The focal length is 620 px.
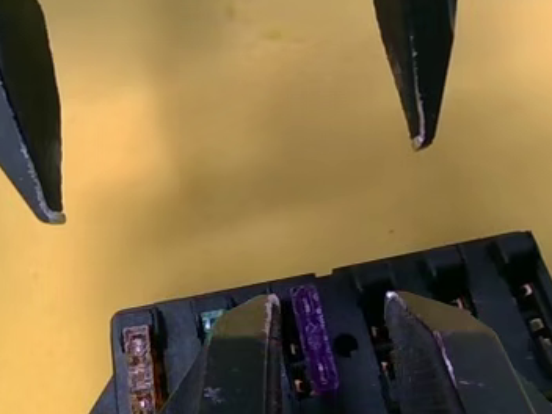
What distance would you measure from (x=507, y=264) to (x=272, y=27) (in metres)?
0.107

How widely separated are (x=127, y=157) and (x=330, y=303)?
7.6 cm

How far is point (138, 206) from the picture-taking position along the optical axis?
15.9 cm

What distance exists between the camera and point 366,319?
0.394 ft

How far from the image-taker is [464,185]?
157mm

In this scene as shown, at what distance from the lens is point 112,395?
0.404 ft

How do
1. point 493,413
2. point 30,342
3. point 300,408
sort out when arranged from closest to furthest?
point 493,413, point 300,408, point 30,342

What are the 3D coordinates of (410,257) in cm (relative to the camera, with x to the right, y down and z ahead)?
(2.8, 1.1, 12.7)

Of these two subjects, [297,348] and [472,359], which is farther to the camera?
[297,348]

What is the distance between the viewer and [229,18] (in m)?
0.195

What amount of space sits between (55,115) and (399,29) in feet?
0.235

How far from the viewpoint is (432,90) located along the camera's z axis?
12.2 centimetres

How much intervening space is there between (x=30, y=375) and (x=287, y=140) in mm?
88

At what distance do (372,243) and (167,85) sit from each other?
0.077m

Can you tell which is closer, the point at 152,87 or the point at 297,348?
the point at 297,348

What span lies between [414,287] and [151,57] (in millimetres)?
110

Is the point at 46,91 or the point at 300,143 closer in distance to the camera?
the point at 46,91

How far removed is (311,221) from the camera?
0.155 m

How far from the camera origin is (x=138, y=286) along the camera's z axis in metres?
0.146

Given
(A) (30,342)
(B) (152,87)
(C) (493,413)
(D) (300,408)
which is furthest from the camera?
(B) (152,87)

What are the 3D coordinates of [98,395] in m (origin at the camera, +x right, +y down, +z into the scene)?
(-0.039, 0.042, 0.132)

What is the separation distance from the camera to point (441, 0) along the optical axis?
0.121 meters

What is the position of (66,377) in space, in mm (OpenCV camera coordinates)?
(-47, 38, 135)
